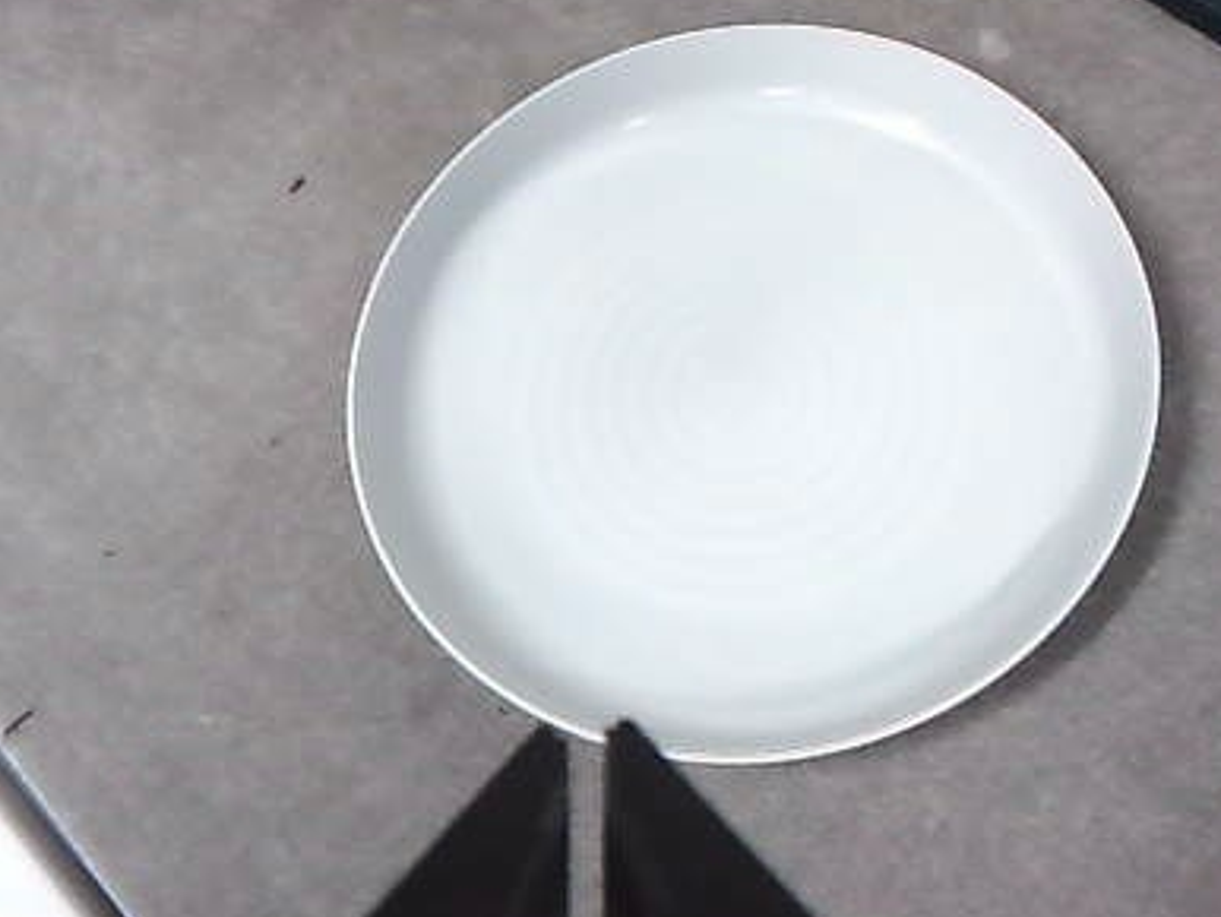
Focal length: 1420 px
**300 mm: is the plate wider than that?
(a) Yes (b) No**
(b) No

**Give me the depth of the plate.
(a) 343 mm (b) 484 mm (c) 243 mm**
(a) 343 mm

